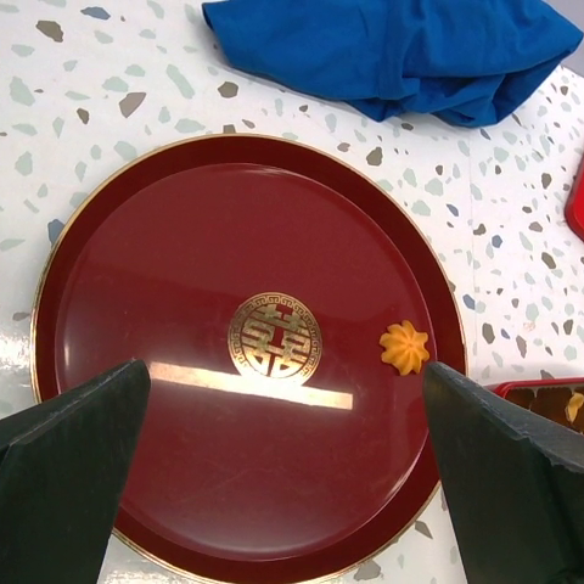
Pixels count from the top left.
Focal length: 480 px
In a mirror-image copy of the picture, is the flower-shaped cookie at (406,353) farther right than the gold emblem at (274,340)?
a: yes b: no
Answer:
b
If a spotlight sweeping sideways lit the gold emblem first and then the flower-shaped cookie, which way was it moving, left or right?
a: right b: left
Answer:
a
